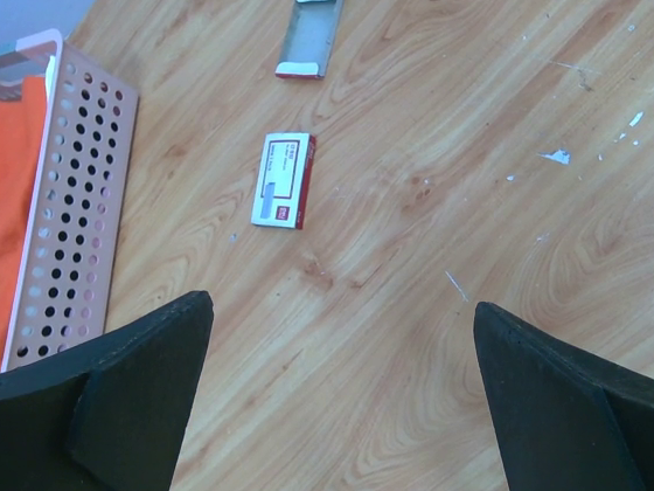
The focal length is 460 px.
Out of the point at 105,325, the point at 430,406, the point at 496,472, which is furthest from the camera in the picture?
the point at 105,325

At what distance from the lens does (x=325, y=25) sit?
0.346 m

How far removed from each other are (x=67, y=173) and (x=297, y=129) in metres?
0.189

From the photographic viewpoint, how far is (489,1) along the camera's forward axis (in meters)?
0.291

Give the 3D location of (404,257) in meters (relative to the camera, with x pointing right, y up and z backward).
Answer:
(0.049, -0.008, -0.289)

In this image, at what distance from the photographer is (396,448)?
10.68 inches

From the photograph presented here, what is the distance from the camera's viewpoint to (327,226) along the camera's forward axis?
0.319 metres

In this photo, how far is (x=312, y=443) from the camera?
0.297 m

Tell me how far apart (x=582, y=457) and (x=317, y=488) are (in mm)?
249

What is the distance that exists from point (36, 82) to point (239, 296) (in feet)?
0.783

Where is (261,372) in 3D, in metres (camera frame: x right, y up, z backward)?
(-0.047, -0.090, -0.325)

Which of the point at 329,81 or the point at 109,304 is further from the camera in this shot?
the point at 109,304

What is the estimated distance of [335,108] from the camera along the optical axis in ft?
1.092

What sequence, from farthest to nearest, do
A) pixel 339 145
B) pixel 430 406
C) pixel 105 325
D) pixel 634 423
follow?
1. pixel 105 325
2. pixel 339 145
3. pixel 430 406
4. pixel 634 423

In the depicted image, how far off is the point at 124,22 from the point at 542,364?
20.43 inches

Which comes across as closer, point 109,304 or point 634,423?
point 634,423

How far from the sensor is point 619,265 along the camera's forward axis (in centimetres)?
23.2

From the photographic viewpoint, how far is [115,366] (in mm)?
90

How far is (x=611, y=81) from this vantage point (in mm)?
249

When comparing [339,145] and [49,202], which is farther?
[49,202]

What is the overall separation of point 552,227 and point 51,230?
35.5cm

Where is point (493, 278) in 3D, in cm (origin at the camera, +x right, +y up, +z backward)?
(9.7, -1.9, -26.2)

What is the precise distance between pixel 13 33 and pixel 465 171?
1.625 feet
